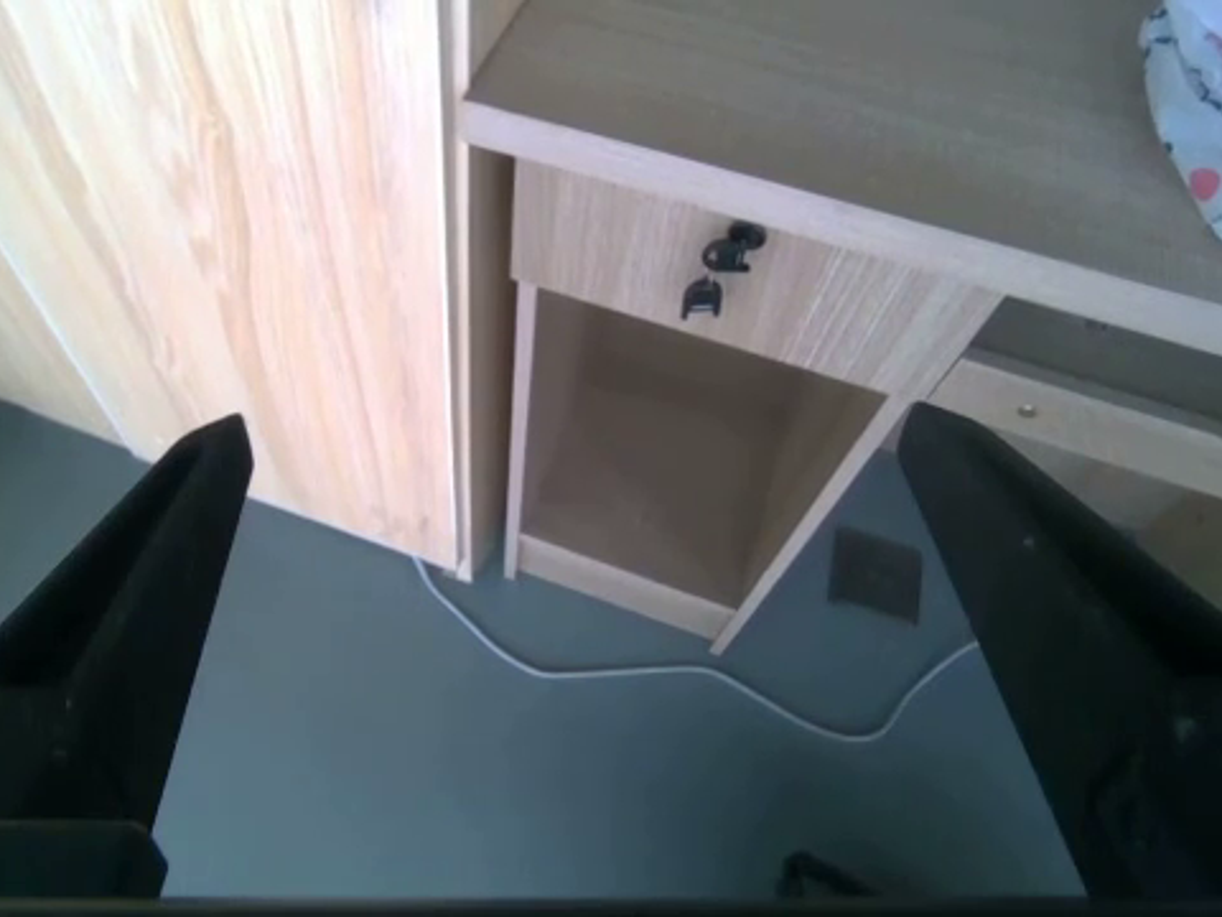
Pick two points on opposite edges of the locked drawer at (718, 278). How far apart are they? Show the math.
Real size ≈ 28.2 cm
Endpoints: (515, 221), (961, 348)
Apparent size = √((961 - 515)² + (348 - 221)²) = 464 px
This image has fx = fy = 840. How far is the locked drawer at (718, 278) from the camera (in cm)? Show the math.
Depth = focal length × real size / apparent size = 840 × 28.2 / 464 = 51.1 cm
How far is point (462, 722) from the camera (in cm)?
97.3
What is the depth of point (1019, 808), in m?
0.96
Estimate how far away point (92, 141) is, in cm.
57.0
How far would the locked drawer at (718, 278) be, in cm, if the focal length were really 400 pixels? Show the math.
Depth = focal length × real size / apparent size = 400 × 28.2 / 464 = 24.3 cm
